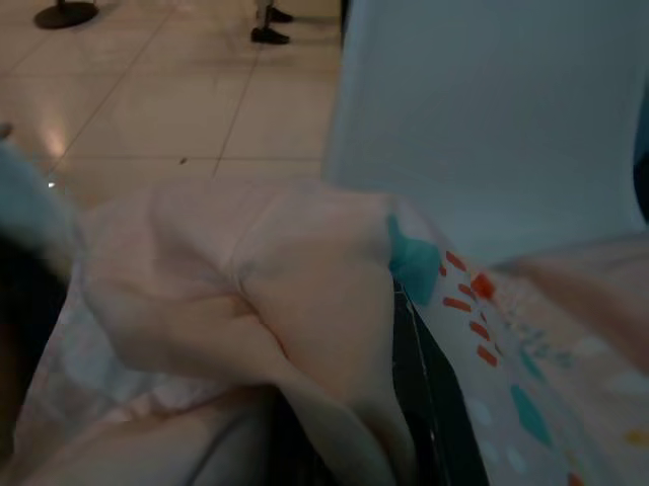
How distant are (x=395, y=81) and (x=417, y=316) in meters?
0.394

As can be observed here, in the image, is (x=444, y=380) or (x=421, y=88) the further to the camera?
(x=421, y=88)

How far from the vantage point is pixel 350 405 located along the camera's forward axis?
0.203 feet

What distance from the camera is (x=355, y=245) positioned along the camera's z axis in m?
0.086

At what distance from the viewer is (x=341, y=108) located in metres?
0.423

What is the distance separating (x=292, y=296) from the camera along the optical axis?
7.7 centimetres

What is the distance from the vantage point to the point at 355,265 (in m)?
0.080

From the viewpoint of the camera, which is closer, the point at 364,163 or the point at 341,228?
the point at 341,228

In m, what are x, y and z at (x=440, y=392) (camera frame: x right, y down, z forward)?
(0.017, 0.023, 0.063)

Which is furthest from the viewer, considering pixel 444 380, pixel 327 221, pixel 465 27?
pixel 465 27

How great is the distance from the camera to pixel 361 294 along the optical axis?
7.2 cm

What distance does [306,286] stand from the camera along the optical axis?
0.078 meters

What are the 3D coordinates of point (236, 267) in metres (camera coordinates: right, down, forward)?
(-0.021, 0.006, 0.095)

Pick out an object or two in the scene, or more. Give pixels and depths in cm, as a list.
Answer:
- pillow (303,305): 7.4 cm

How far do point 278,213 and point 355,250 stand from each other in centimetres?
2.3

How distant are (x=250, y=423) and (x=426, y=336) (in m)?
0.032

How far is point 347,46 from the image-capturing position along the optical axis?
1.299 ft

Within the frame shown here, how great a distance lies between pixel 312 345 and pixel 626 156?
56.8 cm
